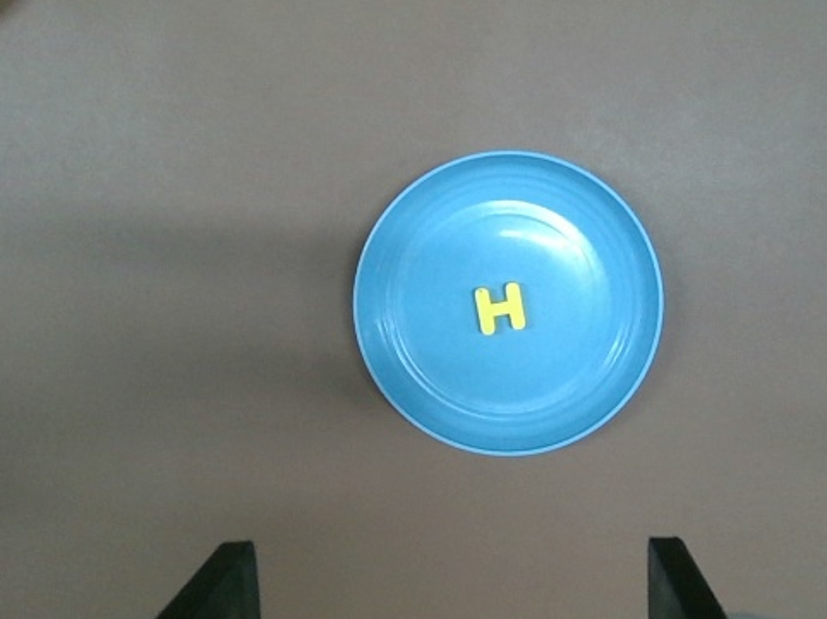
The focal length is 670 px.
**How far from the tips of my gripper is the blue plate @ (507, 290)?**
28.4 cm

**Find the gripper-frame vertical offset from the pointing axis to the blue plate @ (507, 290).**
3.8 cm up

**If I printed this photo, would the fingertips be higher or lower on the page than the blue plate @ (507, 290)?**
lower

